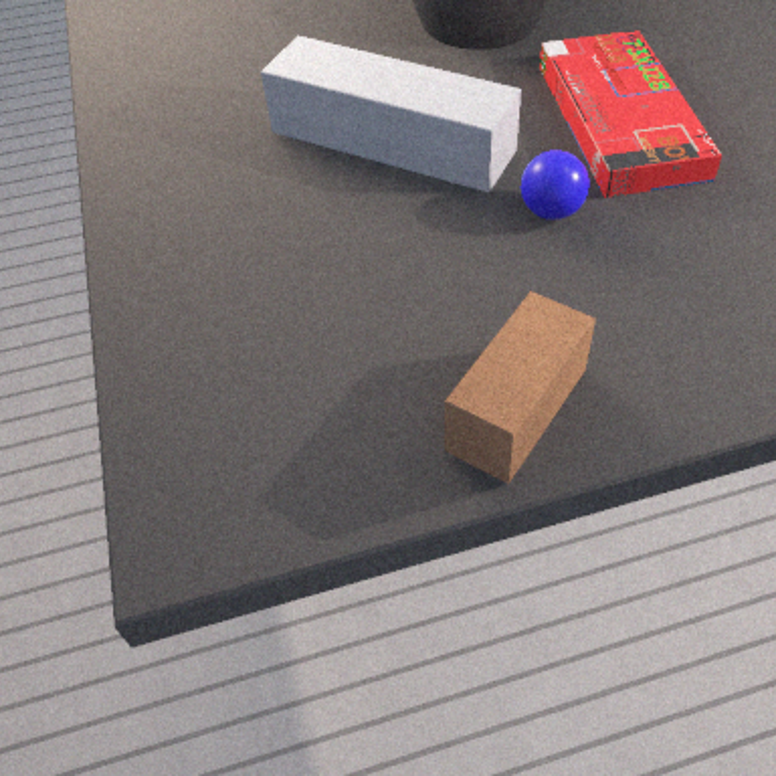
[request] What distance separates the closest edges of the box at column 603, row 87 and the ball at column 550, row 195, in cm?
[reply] 1.7
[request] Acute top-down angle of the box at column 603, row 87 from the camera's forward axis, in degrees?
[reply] 5
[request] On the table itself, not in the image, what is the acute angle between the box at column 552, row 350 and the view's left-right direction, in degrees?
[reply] 56
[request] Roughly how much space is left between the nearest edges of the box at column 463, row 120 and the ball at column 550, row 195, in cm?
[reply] 2.3
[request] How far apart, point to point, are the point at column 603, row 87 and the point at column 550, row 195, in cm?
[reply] 13.4
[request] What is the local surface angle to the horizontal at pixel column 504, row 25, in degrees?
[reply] 73
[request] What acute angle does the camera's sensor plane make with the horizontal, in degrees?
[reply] 38
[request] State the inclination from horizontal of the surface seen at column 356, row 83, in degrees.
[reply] 1
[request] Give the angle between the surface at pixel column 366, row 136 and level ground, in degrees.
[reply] 90
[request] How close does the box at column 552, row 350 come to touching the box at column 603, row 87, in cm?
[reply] 14.0
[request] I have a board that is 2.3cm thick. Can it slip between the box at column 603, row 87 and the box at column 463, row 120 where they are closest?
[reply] yes
